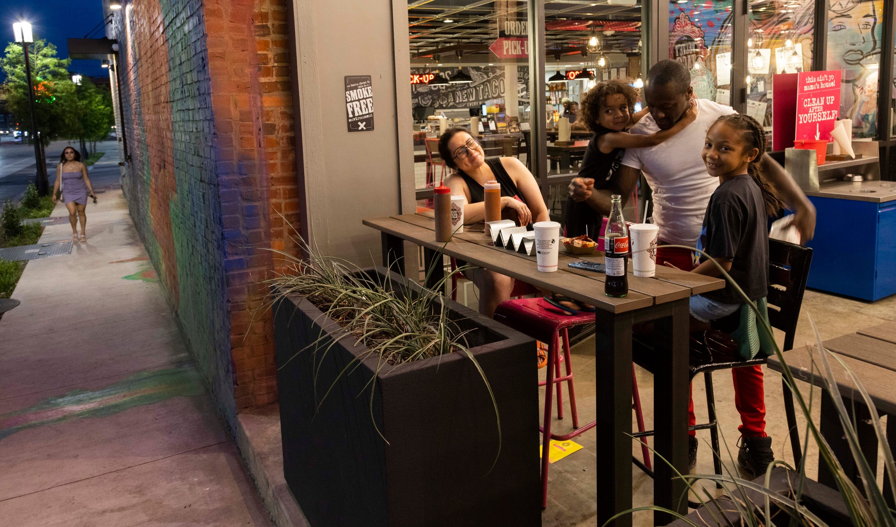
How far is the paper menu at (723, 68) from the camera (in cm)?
562.5
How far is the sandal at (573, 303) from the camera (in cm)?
306.6
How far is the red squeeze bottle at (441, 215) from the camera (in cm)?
312.9
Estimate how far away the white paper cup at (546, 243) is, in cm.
251.2
